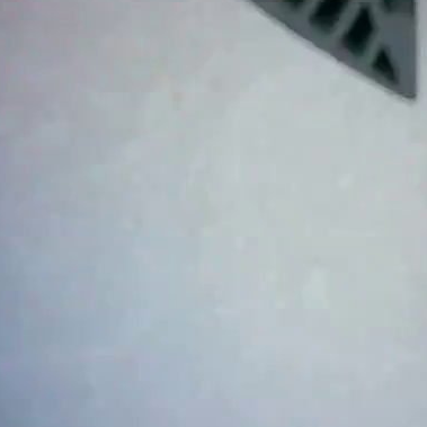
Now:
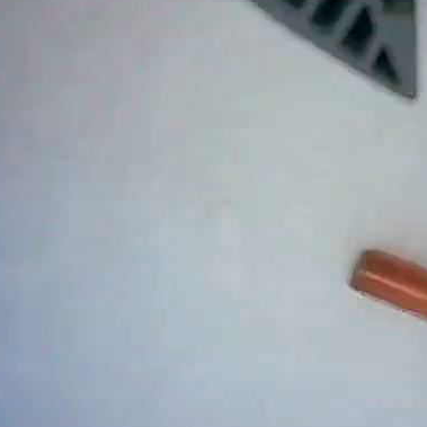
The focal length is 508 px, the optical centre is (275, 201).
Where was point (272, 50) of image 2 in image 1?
[220, 12]
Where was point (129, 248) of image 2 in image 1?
[63, 236]
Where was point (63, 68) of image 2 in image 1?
out of view
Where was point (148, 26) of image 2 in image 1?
out of view
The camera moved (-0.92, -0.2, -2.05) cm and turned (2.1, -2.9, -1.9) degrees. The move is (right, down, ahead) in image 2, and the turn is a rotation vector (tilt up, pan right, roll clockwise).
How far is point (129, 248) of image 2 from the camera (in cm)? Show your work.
Same point in image 1: (63, 236)
Lens distortion: small
Without the rotation = (63, 236) rotated by (-2.1, 2.9, 1.9) degrees = (91, 247)
Parallax in x = 91 − 129 = -38 px
Pixels from centre = 91 − 275 = -184 px
Depth = (focal length × move right − pixels from centre × move ahead) ÷ parallax = (508 × (-0.92) − (-184) × (-2.05)) ÷ (-38) = (-467.36 − 377.2) ÷ (-38) = -844.56 ÷ (-38) = 22.2 cm
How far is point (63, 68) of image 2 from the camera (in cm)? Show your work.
Same point in image 1: out of view, so can't triangulate
Depth ≈ 28.1 cm
